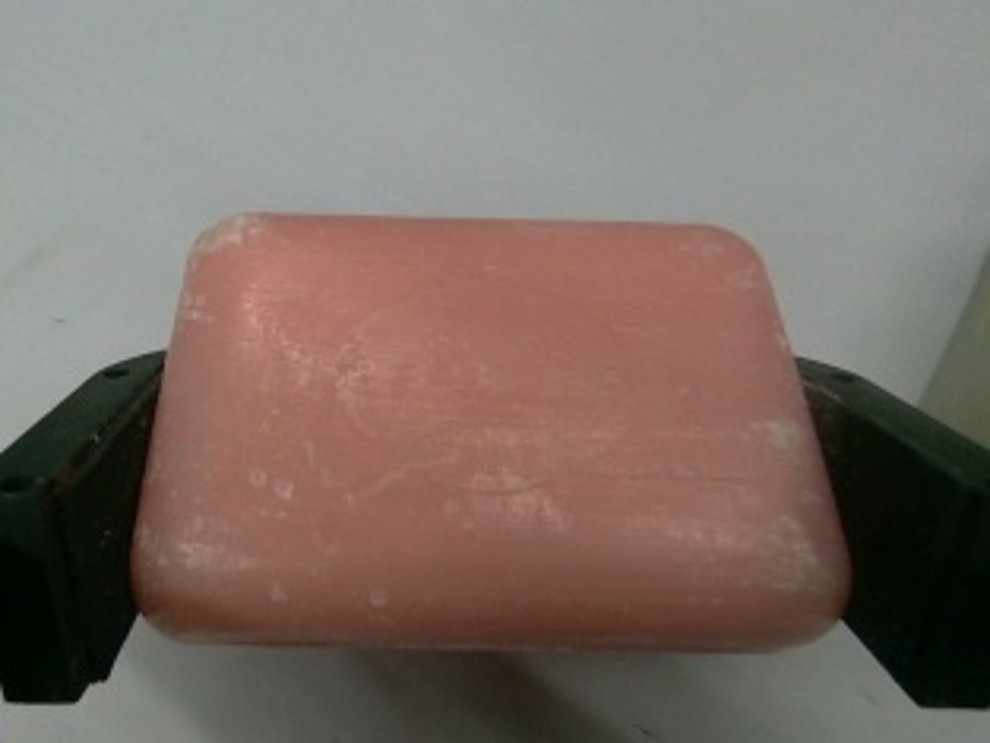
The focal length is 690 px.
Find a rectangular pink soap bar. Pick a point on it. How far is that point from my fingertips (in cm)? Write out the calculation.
Where the fingertips would meet: at (464, 403), depth ≈ 11.2 cm
Rectangular pink soap bar: at (488, 456), depth ≈ 7.1 cm
Forward = object depth − fingertip depth = 7.1 − 11.2 = -4.1 cm
Right of the fingertips ≈ -0.1 cm
Down from the fingertips ≈ 0.3 cm
Straight-line distance = √(forward² + right² + down²) = √((-4.1)² + (-0.1)² + 0.3²) = 4.1 cm
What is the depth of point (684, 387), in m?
0.075
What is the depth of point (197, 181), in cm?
16.7
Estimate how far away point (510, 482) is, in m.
0.069
